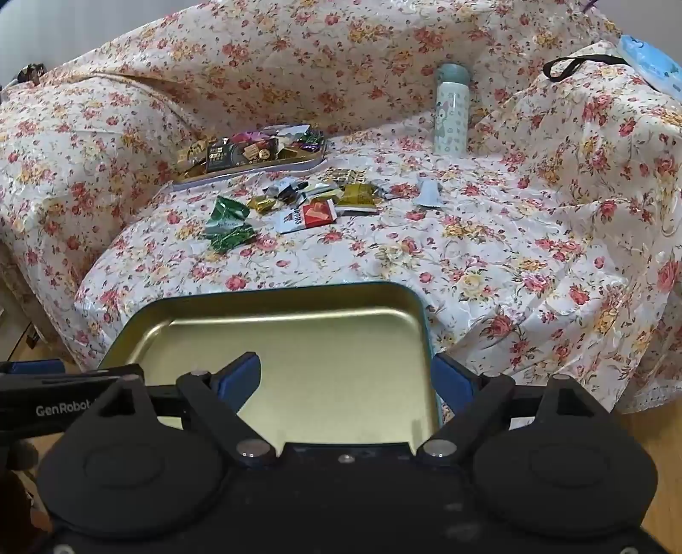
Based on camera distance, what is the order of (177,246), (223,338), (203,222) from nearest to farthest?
(223,338) → (177,246) → (203,222)

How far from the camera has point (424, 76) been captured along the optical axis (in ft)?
1.770

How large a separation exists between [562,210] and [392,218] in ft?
0.744

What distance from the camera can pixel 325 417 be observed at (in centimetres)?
22.1

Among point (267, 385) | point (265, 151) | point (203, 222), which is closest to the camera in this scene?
point (267, 385)

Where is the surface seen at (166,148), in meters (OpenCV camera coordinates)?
(-0.396, -0.283, 0.567)

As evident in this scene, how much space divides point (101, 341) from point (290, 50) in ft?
1.966

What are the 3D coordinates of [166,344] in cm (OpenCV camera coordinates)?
(-19.7, 7.1, 29.8)

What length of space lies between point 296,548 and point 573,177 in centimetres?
45.8

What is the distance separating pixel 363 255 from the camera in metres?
0.346

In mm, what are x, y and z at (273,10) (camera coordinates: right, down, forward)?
(-146, -522, 442)

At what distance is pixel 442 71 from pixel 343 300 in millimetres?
494

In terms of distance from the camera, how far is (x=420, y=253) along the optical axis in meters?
0.346

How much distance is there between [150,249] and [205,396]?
0.427 m

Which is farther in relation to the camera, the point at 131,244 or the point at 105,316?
the point at 131,244

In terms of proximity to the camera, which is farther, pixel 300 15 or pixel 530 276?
pixel 300 15

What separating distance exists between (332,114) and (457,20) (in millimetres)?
338

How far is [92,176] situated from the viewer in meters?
0.397

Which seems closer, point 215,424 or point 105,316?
point 215,424

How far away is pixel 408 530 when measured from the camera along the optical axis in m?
0.038

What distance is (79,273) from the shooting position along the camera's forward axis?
15.90 inches

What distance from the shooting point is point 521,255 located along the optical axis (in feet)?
1.072

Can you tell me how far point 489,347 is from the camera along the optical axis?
0.277 metres
